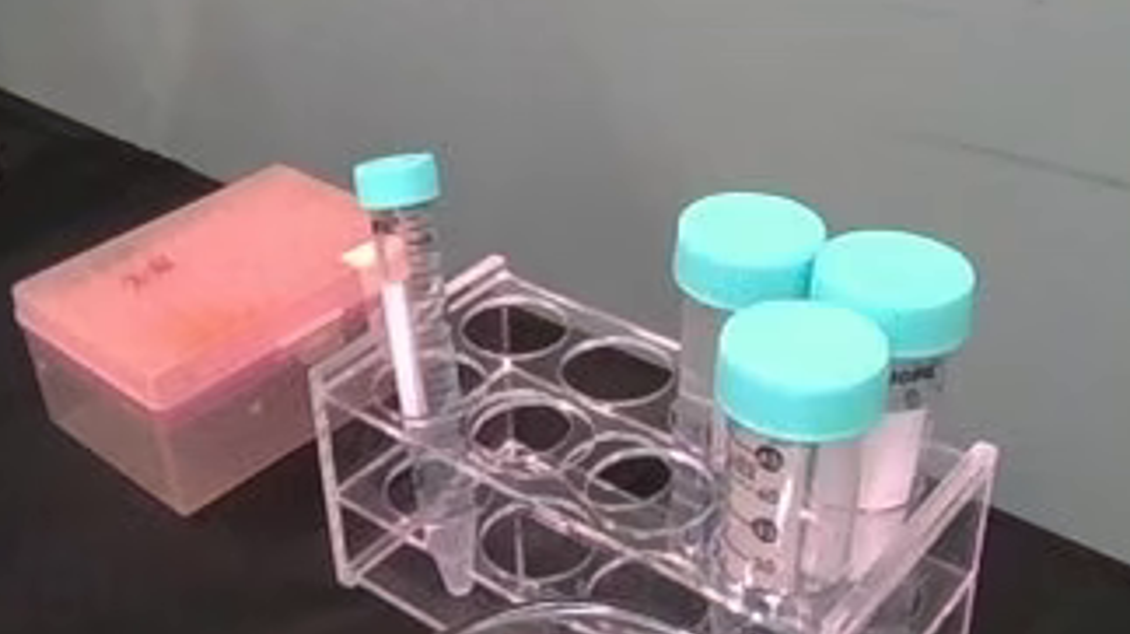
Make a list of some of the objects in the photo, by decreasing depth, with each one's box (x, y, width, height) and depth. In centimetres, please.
1. pink lidded plastic box: [14, 165, 353, 350]; 41.3 cm
2. tube with teal cap: [353, 154, 123, 441]; 34.8 cm
3. tube with teal cap: [672, 193, 154, 255]; 30.6 cm
4. tube with teal cap: [812, 231, 164, 284]; 28.6 cm
5. tube with teal cap: [714, 301, 175, 308]; 26.4 cm

